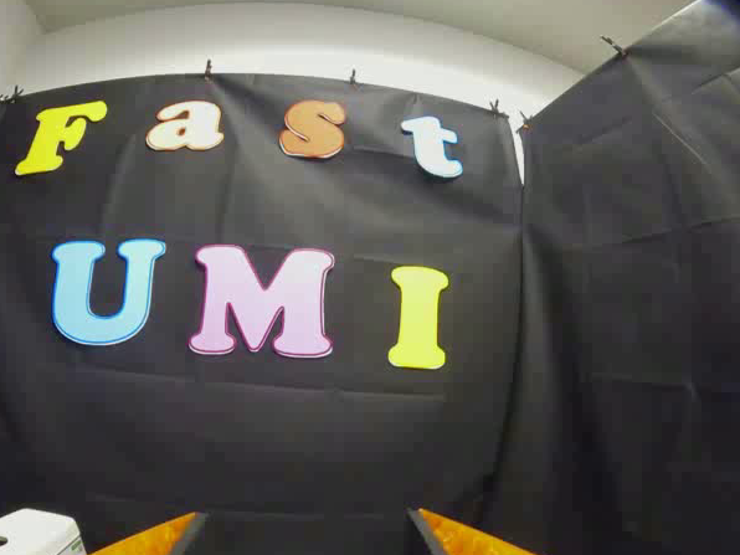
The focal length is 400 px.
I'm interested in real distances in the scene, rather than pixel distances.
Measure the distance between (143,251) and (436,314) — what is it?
794 mm

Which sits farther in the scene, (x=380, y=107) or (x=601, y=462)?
(x=380, y=107)

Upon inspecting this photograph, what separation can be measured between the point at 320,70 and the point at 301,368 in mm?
1162

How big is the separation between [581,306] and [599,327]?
90 mm

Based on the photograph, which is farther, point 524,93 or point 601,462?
point 524,93

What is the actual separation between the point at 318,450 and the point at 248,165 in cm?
89.9

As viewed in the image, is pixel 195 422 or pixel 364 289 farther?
pixel 364 289

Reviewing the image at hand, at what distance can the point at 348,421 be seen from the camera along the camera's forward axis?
3.020ft

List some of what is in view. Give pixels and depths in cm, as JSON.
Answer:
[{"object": "black booth wall", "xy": [279, 445], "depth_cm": 86.4}]

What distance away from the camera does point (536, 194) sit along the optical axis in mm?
1184

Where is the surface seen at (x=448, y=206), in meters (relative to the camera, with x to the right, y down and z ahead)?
(0.239, -0.248, 1.175)

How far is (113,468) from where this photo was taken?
0.736m

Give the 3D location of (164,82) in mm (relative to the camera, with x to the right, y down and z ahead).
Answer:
(-654, -815, 1086)

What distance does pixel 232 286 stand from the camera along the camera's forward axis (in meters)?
0.949

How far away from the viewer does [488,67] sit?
1.472 meters

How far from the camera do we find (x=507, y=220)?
1.209 metres

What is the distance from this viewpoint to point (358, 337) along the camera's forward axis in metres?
0.988

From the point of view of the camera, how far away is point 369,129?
1187 mm
